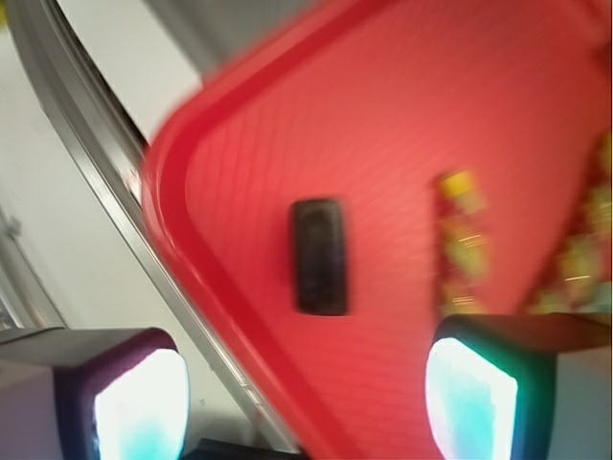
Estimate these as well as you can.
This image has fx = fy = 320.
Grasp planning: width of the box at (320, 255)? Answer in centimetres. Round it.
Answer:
It measures about 3 centimetres.
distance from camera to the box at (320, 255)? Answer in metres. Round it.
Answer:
Roughly 0.17 metres from the viewpoint.
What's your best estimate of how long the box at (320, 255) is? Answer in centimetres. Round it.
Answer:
It measures roughly 6 centimetres.
